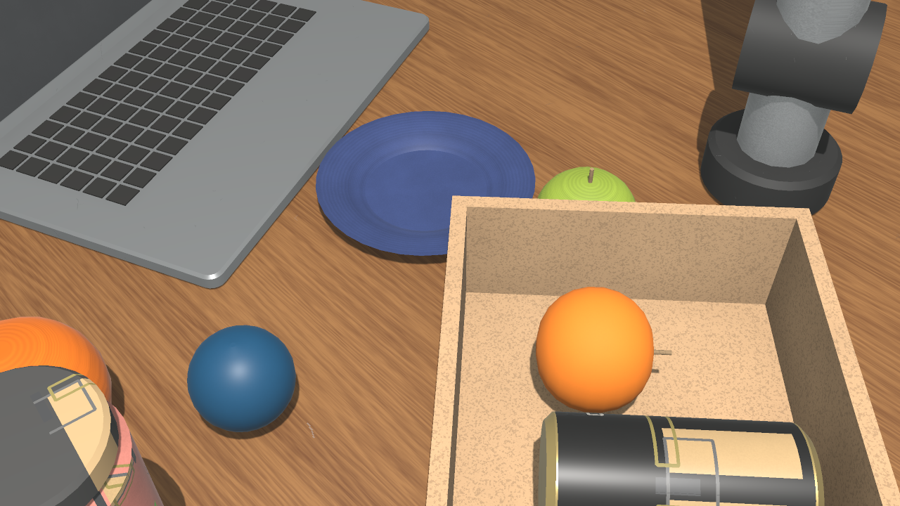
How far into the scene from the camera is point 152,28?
761 mm

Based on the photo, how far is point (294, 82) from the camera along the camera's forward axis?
2.318ft

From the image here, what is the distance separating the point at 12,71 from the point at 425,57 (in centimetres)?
31.2

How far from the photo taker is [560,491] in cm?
40.3

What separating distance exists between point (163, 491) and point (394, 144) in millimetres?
295

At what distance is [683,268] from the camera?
1.768ft

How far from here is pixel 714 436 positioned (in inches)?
16.36

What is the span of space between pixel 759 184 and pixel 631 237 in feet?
0.40

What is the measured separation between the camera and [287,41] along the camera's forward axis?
74.7 centimetres

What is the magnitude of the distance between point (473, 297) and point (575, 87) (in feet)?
0.79

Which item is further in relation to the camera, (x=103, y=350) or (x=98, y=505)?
(x=103, y=350)

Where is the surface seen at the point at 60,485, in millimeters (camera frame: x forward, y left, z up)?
(309, 132, -79)

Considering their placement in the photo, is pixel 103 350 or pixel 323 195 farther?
pixel 323 195

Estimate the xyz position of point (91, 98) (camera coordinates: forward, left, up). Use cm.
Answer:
(69.2, 27.1, 11.7)

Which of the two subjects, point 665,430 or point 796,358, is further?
point 796,358

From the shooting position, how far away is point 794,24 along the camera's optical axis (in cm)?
53.0

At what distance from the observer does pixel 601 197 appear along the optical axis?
1.785 ft
